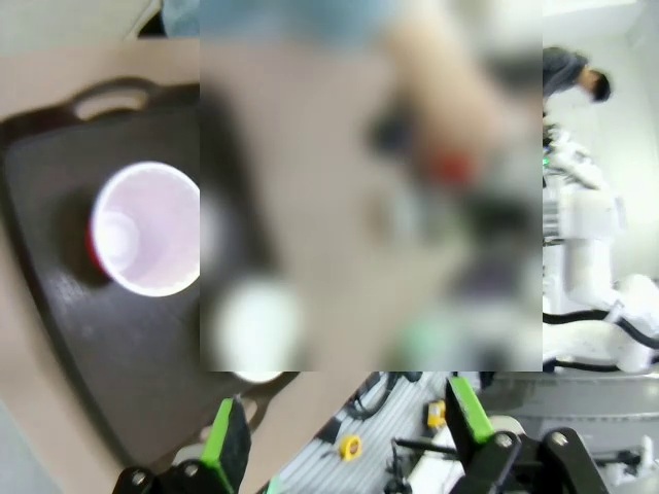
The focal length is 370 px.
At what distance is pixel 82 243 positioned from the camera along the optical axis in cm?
29.5

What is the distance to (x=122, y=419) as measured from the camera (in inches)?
12.06

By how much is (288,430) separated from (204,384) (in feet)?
0.55

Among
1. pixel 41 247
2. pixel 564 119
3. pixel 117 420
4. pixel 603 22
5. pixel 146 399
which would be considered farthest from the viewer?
pixel 564 119

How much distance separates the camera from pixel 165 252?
12.16 inches

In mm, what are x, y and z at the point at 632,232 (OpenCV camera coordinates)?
(3496, -238, 3288)

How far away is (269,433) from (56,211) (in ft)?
1.24

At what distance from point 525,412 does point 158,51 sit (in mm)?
4095

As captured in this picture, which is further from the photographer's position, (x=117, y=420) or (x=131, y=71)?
(x=131, y=71)

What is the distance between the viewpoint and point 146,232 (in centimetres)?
33.0

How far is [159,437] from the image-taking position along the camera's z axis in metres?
0.34

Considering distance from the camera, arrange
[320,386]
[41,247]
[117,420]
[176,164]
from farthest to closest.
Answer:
[320,386], [176,164], [117,420], [41,247]

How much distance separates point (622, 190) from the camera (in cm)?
333.4

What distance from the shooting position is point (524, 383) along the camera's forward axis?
11.786 feet

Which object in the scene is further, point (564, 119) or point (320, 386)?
point (564, 119)

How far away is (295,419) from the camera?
0.50 metres

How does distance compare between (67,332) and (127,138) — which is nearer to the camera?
(67,332)

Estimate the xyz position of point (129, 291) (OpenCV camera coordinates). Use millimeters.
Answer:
(-197, 38, 331)

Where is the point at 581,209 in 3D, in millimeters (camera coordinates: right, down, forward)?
(446, -77, 555)

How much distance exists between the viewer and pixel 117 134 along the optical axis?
0.33 metres

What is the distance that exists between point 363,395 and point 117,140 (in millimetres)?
783

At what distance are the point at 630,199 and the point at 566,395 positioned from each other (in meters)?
2.33

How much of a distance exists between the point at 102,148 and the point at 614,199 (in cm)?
77.1
